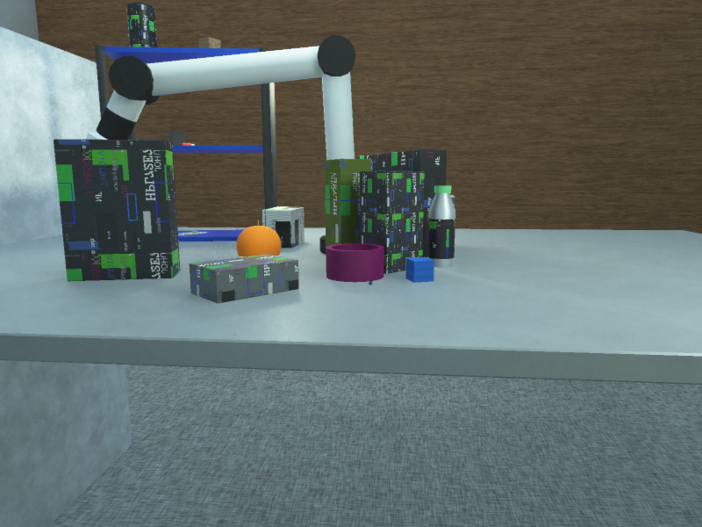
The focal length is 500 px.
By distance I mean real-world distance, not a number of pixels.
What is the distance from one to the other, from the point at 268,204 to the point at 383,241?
0.529 m

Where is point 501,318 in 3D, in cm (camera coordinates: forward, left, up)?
(57.6, -17.2, -6.3)

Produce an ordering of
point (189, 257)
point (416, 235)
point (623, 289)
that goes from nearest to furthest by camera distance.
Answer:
point (623, 289) < point (416, 235) < point (189, 257)

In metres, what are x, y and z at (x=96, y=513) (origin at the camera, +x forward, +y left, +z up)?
(1.470, 0.742, -0.727)

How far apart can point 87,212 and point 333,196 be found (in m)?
0.407

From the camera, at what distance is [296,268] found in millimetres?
724

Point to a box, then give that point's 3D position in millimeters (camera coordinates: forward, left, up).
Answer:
[118, 208], at (786, 363, 85)

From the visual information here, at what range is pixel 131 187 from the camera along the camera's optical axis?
2.572 feet

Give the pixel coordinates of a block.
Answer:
(419, 270)

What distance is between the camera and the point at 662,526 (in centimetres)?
140.6

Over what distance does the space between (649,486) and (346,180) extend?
144.6cm

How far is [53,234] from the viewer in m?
1.423

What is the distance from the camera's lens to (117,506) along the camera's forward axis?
1501mm

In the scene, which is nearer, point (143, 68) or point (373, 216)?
point (373, 216)

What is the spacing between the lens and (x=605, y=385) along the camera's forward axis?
236.5 cm

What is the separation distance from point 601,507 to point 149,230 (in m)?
1.479

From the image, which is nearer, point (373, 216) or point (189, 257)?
point (373, 216)

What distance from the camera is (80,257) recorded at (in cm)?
79.0

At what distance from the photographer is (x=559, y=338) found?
502 mm
